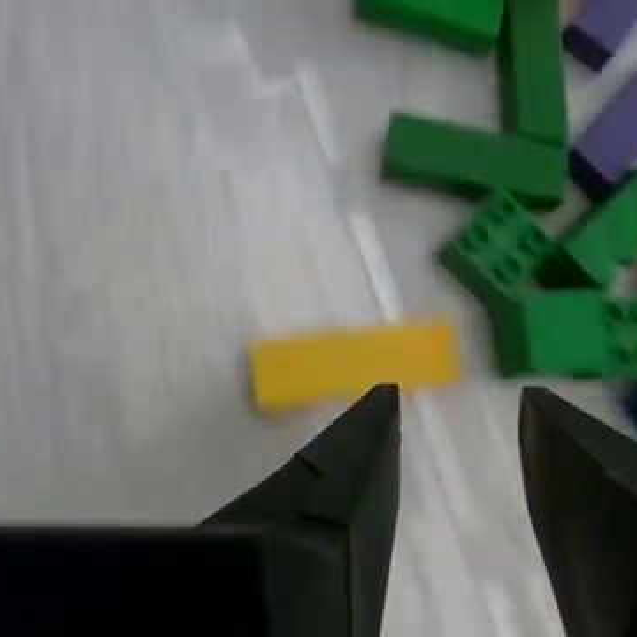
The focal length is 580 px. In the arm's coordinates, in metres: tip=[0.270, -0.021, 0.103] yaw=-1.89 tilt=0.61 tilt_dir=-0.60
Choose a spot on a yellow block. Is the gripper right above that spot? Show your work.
Yellow block: pixel (353, 368)
Where the gripper would land: (375, 432)
Error right in the picture ≈ -0.011 m
Error up in the picture ≈ 0.021 m
Picture right, in the arm's axes = (cos(yaw), sin(yaw)) = (cos(-1.89), sin(-1.89)) = (-0.314, -0.949)
Picture up, in the arm's axes = (-sin(yaw), cos(yaw)) = (0.949, -0.314)
Move = error right · picture right + error up · picture up = -0.011 · (-0.314, -0.949) + 0.021 · (0.949, -0.314) = (0.023, 0.004) m
New position = tip + move = (0.270, -0.021) + (0.023, 0.004) = (0.293, -0.017) m
Distance to move = √(0.023² + 0.004²) = 0.023 m
Lined up (within 0.02 m)? 0.023 ≥ 0.02, so no
